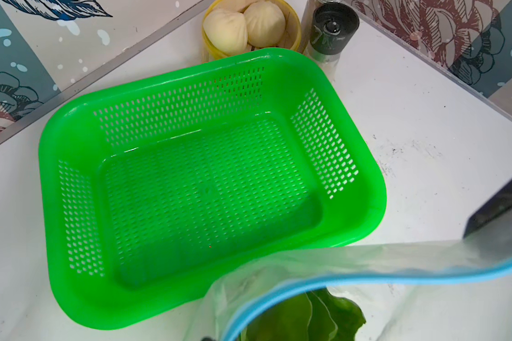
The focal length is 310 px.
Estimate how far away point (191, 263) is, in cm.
40.5
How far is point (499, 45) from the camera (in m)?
0.523
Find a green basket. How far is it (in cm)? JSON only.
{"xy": [207, 166], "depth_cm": 46.1}
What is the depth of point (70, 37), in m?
0.509
